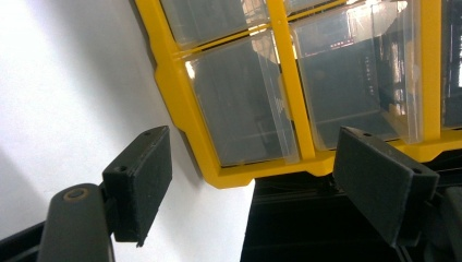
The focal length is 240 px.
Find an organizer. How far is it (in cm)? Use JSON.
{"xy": [258, 114], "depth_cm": 21.0}
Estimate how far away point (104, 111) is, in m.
0.151
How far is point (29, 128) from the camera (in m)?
0.109
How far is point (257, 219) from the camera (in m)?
1.361
